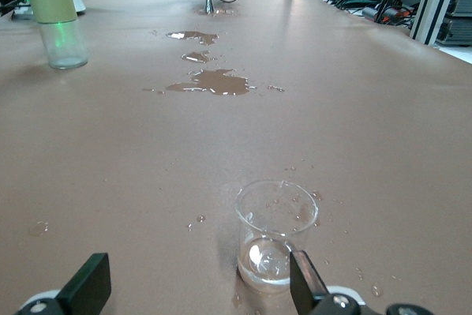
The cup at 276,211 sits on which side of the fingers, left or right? right
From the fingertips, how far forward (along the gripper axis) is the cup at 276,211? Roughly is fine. 102 millimeters
